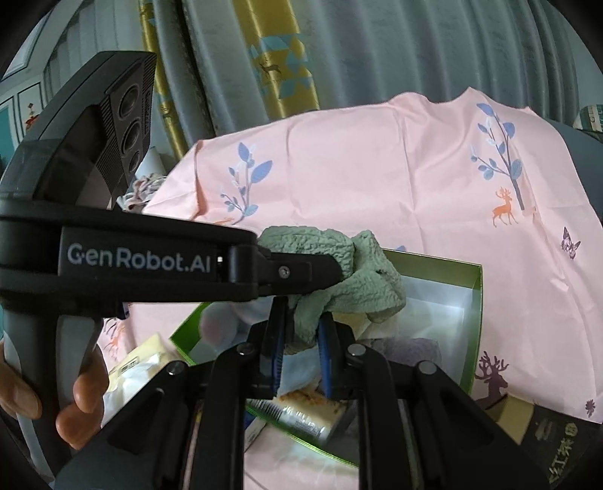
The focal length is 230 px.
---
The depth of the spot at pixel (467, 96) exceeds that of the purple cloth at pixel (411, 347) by 17.1 cm.
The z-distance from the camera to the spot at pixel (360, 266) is 12.6 cm.
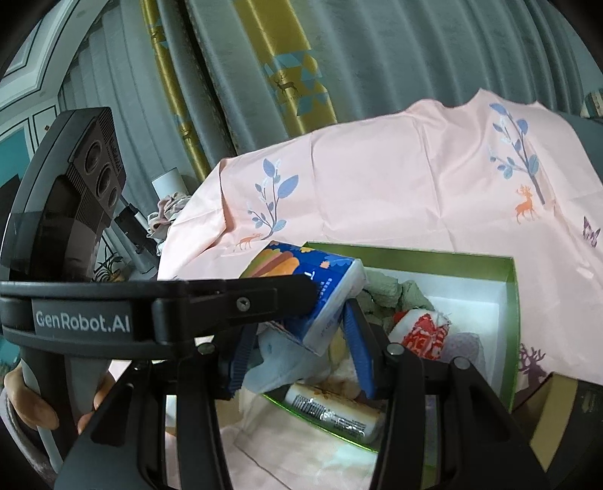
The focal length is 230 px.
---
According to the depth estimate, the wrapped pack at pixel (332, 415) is 12.6 cm from the camera.
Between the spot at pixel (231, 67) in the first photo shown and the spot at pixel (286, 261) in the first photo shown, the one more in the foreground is the spot at pixel (286, 261) in the first photo shown.
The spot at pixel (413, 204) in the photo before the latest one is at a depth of 39.1 cm.
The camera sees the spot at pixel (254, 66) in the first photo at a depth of 72.2 cm.
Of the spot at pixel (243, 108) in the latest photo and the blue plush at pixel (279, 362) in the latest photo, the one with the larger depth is the spot at pixel (243, 108) in the latest photo.
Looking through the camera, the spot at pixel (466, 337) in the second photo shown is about 15.3 cm away.
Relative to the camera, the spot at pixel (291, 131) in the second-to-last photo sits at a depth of 46.5 cm.
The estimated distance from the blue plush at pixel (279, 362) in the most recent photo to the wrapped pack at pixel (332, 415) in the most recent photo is 5.4 cm.
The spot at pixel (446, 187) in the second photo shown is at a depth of 36.9 cm.
